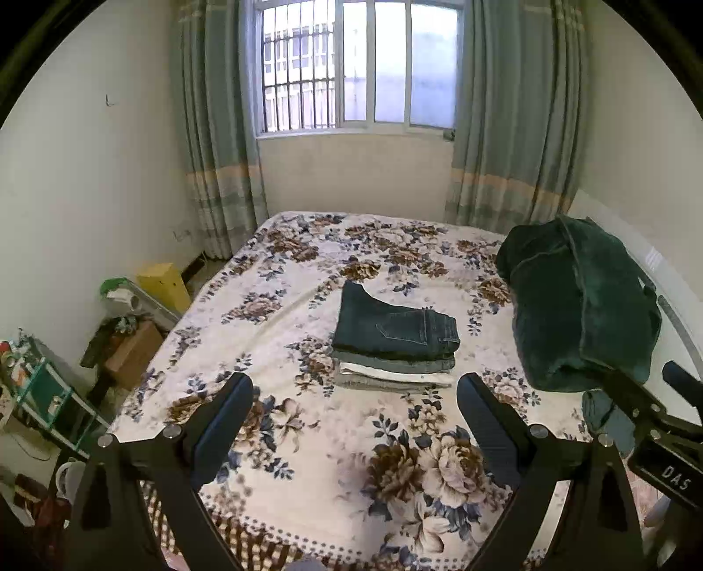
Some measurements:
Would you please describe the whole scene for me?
A bed with a cream floral cover fills most of the view, with a neat stack of folded clothes, topped by dark denim, in the middle and a dark green heap of fabric at the right. Behind it is a window, partly covered by bars, with grey-green curtains on both sides, while a teal shelf and assorted items, including a yellow box-like object, stand along the left wall. Black robotic gripper parts reach in from the bottom and right edges.
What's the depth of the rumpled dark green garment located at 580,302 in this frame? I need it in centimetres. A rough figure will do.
61 centimeters.
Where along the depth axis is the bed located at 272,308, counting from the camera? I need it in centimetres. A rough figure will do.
It's roughly 95 centimeters from the lens.
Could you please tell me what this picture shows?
It shows a bed with a floral cover in a curtained room, with a stack of folded clothes in the middle, a dark green heap of fabric on the right, and black gripper arms in the foreground.
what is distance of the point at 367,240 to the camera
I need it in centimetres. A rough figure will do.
132 centimeters from the camera.
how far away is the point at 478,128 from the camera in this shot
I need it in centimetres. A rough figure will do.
It's 120 centimeters away.
